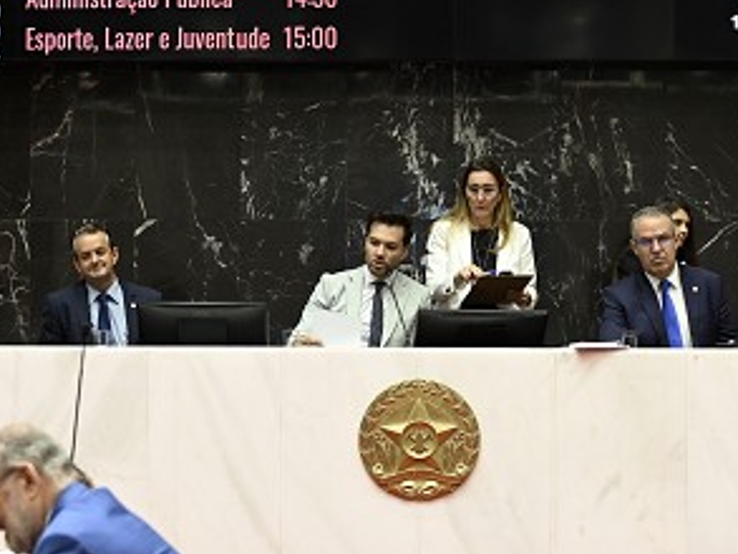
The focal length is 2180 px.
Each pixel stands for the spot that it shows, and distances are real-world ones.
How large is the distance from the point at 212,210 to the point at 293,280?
1.80 feet

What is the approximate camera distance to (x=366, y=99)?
11023 mm

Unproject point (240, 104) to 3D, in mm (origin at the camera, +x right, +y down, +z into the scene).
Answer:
(-653, -877, 11064)

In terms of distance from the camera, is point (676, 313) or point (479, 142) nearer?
point (676, 313)

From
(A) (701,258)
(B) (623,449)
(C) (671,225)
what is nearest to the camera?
(B) (623,449)

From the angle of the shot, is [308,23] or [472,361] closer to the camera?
[472,361]

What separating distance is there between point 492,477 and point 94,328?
268 centimetres

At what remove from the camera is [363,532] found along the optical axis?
7556mm

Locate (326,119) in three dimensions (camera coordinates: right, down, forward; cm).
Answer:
(-22, -80, 1104)

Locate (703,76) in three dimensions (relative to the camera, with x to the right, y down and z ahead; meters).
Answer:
(1.69, -1.01, 10.99)

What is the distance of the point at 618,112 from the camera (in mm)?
11027

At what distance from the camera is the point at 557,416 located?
24.9 ft

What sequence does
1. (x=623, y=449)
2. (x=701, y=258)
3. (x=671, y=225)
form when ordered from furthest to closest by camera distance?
(x=701, y=258) → (x=671, y=225) → (x=623, y=449)

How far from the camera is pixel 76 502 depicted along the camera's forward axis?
4.80m

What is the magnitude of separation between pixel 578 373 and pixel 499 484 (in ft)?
1.55

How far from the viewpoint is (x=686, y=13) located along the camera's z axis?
1060cm

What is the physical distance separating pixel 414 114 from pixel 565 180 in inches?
32.9

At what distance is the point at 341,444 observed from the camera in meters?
7.59

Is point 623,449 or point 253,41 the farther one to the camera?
point 253,41

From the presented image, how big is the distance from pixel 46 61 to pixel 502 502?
4.17 metres

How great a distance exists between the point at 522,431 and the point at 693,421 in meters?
0.60

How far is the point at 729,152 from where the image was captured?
434 inches

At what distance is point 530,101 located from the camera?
435 inches
